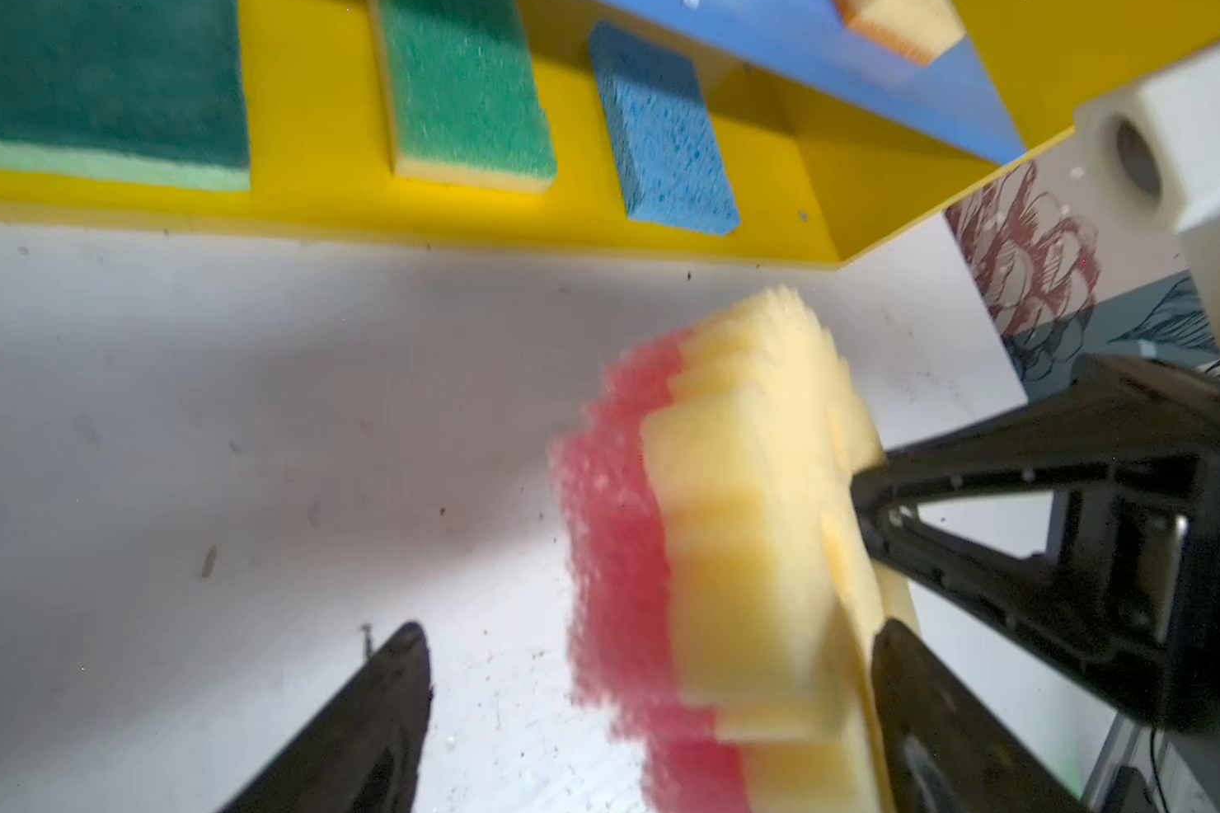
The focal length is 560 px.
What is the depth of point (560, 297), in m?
0.274
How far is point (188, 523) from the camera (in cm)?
16.3
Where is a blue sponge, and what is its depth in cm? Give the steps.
Location: (659, 120)
Edges: (630, 34), (687, 229)
Size in the image = √((687 - 630)² + (229 - 34)²) = 203 px
Actual size ≈ 12.2 cm
Depth = focal length · actual size / size in the image = 560 · 12.2 / 203 = 33.7 cm
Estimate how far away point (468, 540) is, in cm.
20.7
